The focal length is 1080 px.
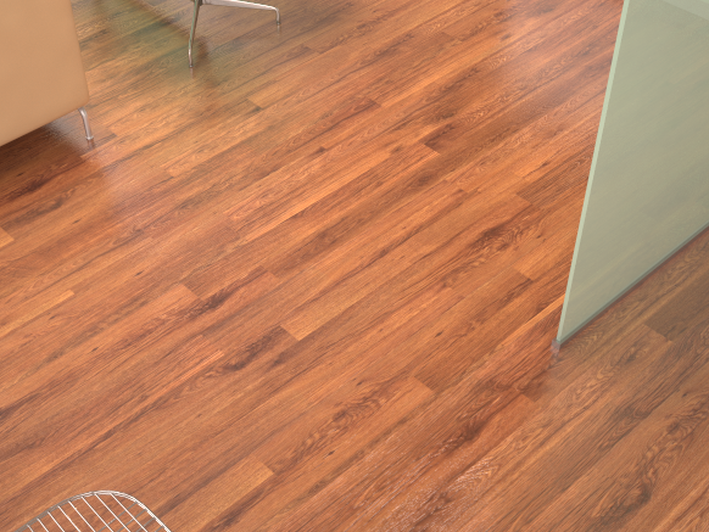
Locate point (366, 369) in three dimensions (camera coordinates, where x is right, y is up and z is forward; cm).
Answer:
(4, -34, 351)

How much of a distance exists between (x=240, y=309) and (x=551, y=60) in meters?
2.02

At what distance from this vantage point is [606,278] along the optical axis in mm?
3573

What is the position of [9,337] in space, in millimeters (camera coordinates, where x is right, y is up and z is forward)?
(-1174, -244, 3613)

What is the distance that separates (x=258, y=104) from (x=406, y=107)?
63cm

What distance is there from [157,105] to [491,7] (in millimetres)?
1689

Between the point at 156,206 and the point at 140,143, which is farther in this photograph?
the point at 140,143

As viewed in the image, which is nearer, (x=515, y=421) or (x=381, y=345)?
(x=515, y=421)

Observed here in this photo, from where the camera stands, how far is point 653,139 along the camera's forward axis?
3.27 meters

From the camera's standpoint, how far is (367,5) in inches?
206

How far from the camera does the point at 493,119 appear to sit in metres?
4.54

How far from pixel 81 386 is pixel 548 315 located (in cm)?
159

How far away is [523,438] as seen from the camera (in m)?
3.31

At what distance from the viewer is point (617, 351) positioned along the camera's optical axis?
3.58 m

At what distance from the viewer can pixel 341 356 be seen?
3.56 meters

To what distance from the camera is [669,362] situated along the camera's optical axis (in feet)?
11.6

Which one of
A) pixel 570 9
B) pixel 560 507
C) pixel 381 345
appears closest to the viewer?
pixel 560 507

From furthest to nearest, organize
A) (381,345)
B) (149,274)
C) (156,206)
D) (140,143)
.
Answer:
(140,143) > (156,206) > (149,274) > (381,345)

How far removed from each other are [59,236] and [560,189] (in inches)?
75.6

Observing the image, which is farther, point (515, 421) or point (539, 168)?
point (539, 168)

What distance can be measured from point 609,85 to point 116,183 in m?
2.09

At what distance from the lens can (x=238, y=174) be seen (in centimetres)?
427

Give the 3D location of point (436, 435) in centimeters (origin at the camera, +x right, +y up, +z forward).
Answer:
(25, -53, 332)
